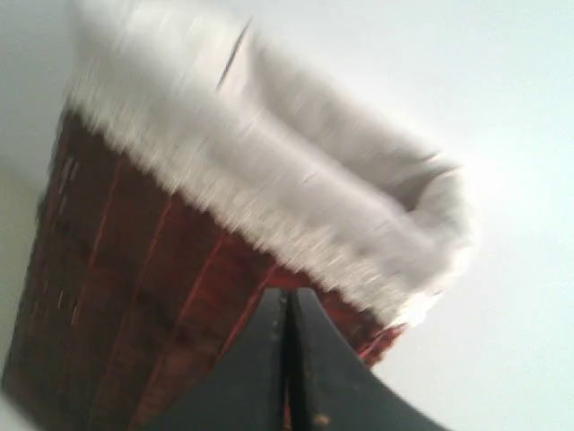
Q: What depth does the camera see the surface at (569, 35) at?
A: about 36.9 centimetres
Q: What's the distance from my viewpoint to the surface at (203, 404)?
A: about 6.7 centimetres
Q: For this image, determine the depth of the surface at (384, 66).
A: about 43.0 centimetres
